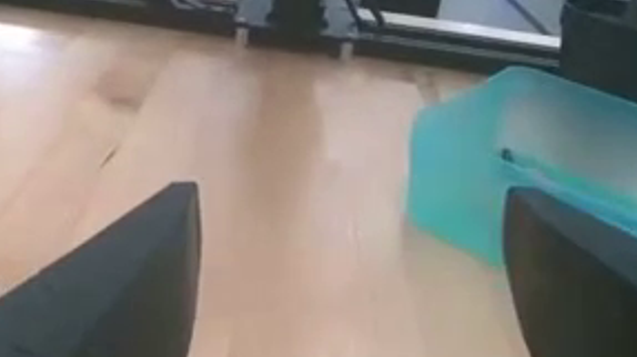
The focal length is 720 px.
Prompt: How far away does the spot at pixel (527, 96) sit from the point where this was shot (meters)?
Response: 0.570 m

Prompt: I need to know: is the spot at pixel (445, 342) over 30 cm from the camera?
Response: yes

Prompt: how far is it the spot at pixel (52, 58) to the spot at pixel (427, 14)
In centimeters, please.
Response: 203.7 cm

